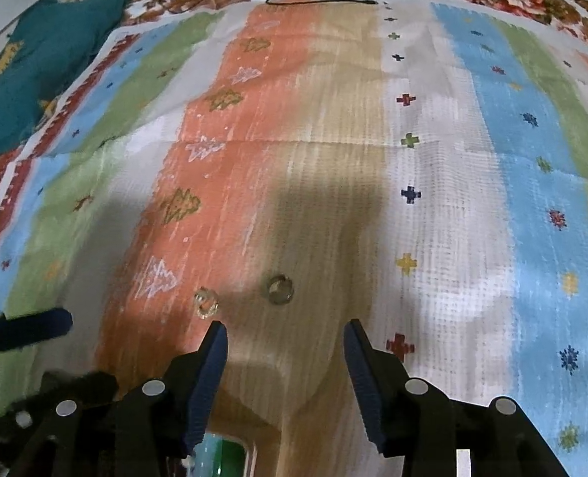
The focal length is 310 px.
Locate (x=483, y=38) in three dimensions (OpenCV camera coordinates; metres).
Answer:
(0.293, -0.317, 0.335)

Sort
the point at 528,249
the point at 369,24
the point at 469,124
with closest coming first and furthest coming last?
1. the point at 528,249
2. the point at 469,124
3. the point at 369,24

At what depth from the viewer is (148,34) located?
1.668 ft

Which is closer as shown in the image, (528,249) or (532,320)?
(532,320)

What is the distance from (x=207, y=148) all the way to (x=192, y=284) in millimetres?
139

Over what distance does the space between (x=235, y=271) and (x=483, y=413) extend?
183 mm

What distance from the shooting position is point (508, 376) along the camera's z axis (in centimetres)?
14.9

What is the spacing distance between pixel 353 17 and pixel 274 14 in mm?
131

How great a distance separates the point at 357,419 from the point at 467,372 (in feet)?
0.25

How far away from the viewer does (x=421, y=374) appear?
0.16 metres

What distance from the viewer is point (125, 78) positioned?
416mm

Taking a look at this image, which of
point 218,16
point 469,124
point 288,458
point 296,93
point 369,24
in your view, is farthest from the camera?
point 218,16

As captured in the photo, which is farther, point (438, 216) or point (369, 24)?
point (369, 24)

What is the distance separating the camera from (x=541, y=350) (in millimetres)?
152

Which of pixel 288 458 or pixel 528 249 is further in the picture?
pixel 528 249

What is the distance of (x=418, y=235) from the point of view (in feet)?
0.69

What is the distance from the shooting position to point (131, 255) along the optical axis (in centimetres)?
24.0

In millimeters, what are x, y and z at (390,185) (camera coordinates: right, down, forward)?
(75, -42, 232)

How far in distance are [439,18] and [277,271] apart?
1.603ft

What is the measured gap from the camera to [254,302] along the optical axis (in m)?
0.21

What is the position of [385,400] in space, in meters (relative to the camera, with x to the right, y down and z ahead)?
(0.025, 0.043, 0.072)

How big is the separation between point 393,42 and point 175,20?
478 millimetres

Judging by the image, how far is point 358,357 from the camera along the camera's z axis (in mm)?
98
